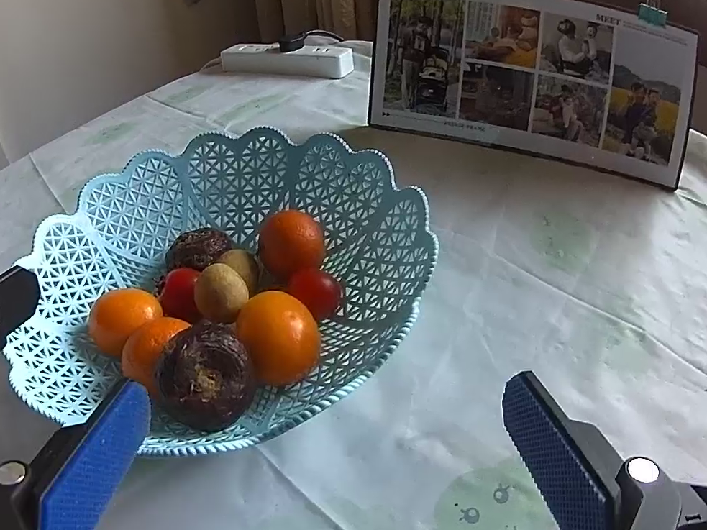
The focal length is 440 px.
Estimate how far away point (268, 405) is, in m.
0.18
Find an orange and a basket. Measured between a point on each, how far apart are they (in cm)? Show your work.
Orange: pixel (280, 337), depth ≈ 18.0 cm
Basket: pixel (228, 181), depth ≈ 28.2 cm
Gap in the image plane ≈ 9.3 cm
Depth gap = 28.2 − 18.0 = 10.2 cm
Distance = √(gap in the image plane² + depth gap²) = √(9.3² + 10.2²) = 13.8 cm
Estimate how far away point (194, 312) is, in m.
0.21
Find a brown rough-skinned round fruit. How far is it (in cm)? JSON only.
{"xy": [204, 373], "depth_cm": 15.8}
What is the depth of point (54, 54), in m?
0.63
